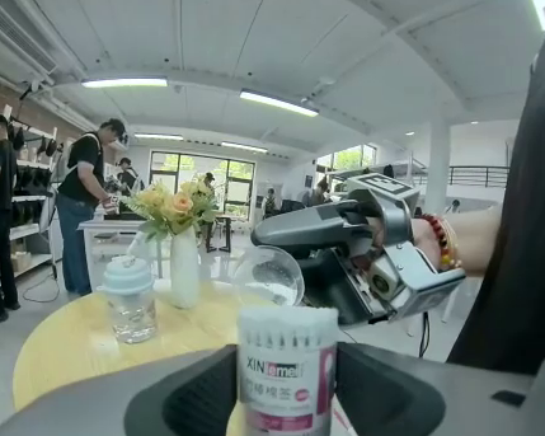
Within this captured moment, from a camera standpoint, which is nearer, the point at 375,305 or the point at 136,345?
the point at 375,305

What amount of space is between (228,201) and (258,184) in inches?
38.25

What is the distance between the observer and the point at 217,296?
50.8 cm

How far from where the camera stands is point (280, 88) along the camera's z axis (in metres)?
2.82

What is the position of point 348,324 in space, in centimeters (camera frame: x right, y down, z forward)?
(7.4, 10.1, 15.8)

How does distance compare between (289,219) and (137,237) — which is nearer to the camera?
(289,219)

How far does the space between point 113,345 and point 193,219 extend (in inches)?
12.13

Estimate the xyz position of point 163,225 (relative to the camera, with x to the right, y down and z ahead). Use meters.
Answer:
(-0.232, 0.011, 0.382)

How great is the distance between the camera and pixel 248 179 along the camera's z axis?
548.0cm

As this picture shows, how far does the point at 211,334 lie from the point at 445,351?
211.3 cm

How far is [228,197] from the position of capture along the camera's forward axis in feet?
17.66

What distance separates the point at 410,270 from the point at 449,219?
98 millimetres

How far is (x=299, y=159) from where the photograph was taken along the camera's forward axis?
550.4 centimetres

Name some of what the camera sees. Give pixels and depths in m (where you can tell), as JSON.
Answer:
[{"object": "pale blue lid", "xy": [128, 275], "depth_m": 0.269}, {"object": "container", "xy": [287, 385]}, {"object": "clear round lid", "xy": [268, 276]}]

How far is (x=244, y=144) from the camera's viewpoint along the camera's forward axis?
200.20 inches

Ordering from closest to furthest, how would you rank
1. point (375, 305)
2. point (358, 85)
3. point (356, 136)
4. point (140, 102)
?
point (375, 305), point (358, 85), point (140, 102), point (356, 136)

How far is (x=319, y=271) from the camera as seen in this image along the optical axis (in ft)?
0.60

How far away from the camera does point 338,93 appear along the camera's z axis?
269.6 cm
